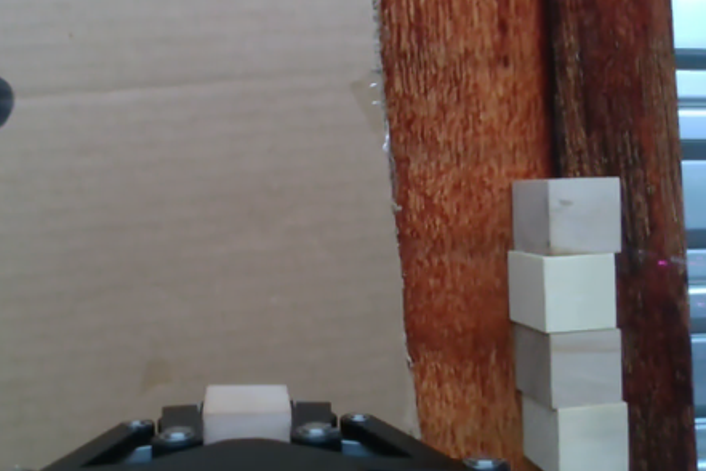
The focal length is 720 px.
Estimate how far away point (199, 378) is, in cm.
28.7
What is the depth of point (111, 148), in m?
0.278
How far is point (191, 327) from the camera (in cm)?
28.5
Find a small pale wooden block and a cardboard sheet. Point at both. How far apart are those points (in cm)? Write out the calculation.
Small pale wooden block: at (562, 287), depth ≈ 28.2 cm
Cardboard sheet: at (15, 279), depth ≈ 27.6 cm
Offset across the image ≈ 21.1 cm
Depth offset = 28.2 − 27.6 = 0.6 cm
Straight-line distance = √(offset across the image² + depth offset²) = √(21.1² + 0.6²) = 21.1 cm
